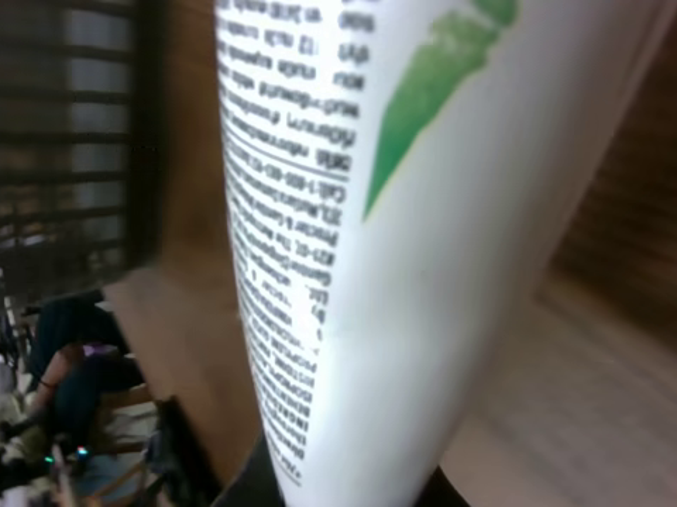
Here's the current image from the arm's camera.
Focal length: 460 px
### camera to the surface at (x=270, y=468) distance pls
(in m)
0.064 metres

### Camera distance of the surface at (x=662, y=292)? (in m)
0.149 metres

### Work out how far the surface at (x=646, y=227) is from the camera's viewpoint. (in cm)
15.1 centimetres

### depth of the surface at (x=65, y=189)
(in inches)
16.6 inches

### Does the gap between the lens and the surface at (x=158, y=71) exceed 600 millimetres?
No

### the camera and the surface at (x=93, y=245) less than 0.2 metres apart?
No

